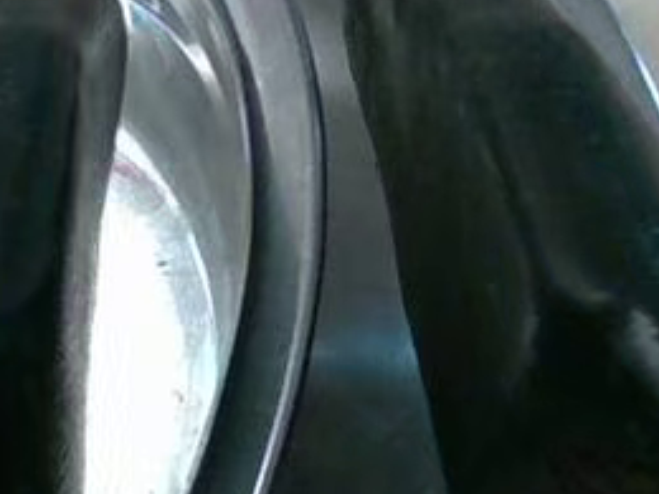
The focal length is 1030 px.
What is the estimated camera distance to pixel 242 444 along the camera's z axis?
0.080 metres

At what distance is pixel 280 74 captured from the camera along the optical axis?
0.315 ft

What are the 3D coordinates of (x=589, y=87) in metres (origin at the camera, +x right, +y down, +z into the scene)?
(0.018, -0.011, 0.072)

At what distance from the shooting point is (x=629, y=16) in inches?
5.32

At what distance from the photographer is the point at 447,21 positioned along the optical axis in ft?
0.264

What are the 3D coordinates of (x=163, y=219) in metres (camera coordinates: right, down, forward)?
(-0.022, -0.004, 0.135)

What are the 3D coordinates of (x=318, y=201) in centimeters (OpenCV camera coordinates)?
(-0.1, -0.4, 9.0)

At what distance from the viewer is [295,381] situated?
8.1 cm

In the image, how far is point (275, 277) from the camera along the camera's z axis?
87 mm

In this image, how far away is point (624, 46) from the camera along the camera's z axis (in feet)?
0.368

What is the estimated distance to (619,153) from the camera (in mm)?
67

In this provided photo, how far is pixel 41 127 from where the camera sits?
6.6 cm
